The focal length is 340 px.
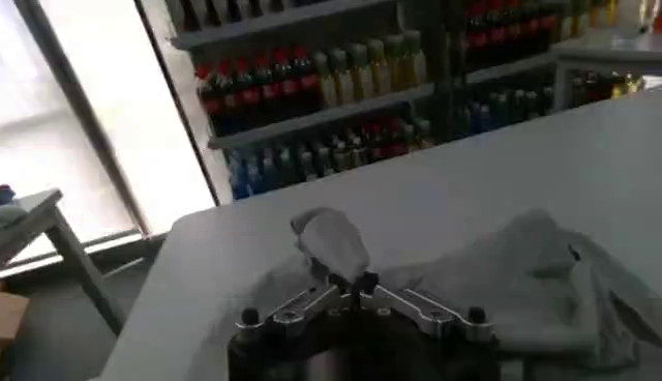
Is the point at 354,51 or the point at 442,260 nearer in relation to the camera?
the point at 442,260

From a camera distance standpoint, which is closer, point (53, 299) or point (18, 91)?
point (18, 91)

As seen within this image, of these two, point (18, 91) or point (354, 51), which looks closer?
point (354, 51)

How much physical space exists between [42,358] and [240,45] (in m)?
1.640

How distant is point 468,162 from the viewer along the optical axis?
53.1 cm

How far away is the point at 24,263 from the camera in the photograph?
203.2cm

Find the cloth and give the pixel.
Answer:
(333,240)

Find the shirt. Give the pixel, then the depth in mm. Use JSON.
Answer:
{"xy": [516, 274], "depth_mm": 311}

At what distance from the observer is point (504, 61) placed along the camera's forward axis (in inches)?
53.36

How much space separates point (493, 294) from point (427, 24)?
1208 millimetres

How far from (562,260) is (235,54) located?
1.462 m

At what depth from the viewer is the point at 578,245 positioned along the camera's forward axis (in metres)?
0.328

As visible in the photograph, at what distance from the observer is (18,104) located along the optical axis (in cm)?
167.5

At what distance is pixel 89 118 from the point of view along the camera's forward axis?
1713mm

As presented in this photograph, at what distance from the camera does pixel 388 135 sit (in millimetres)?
1370

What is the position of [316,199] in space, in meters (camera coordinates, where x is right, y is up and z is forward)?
(-0.025, -0.007, 0.525)

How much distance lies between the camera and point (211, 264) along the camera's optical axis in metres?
0.431

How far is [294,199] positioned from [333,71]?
2.861 feet

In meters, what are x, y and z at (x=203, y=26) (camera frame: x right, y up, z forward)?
(-0.433, 0.565, 1.139)
